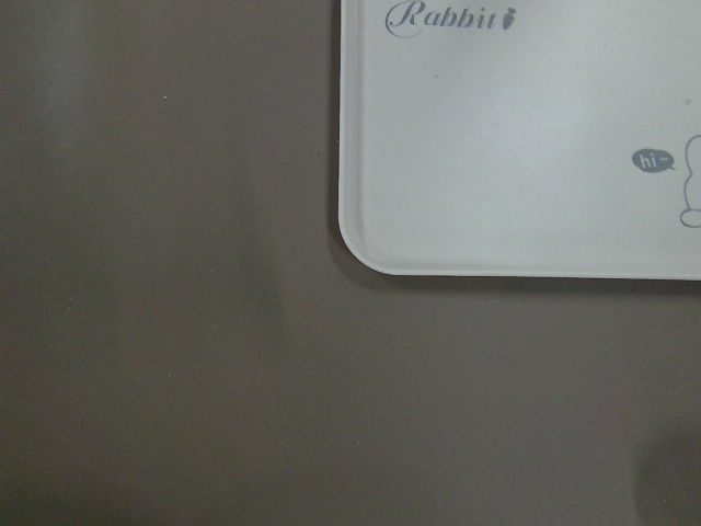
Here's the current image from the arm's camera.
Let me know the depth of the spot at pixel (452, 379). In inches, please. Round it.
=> 12 inches
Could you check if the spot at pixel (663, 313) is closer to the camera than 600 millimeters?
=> Yes
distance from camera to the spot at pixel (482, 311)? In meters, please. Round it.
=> 0.30 meters
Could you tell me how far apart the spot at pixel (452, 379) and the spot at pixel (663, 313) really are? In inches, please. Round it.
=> 5 inches
